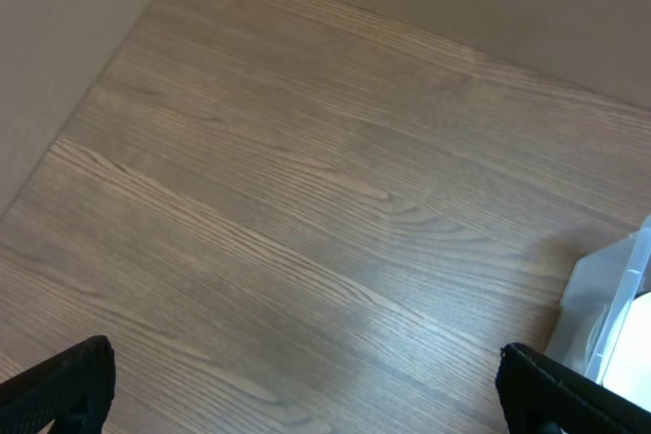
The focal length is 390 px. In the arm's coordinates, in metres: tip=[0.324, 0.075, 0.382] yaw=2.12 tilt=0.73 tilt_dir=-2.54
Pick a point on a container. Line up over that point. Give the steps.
Container: at (644, 264)
Going straight down, the gripper lands at: (323, 334)
Offset right in the picture ≈ 0.284 m
Offset up in the picture ≈ 0.061 m
Picture right, in the arm's axes = (cos(yaw), sin(yaw)) = (cos(2.12), sin(2.12)) = (-0.522, 0.853)
Picture up, in the arm's axes = (-sin(yaw), cos(yaw)) = (-0.853, -0.522)
Move = offset right * picture right + offset up * picture up = 0.284 * (-0.522, 0.853) + 0.061 * (-0.853, -0.522) = (-0.200, 0.210) m
Target = tip + move = (0.324, 0.075) + (-0.200, 0.210) = (0.124, 0.285) m
Distance to move = sqrt((-0.200)^2 + 0.210^2) = 0.290 m
Lined up before moving (within 0.02 m)? 0.290 >= 0.02, so no
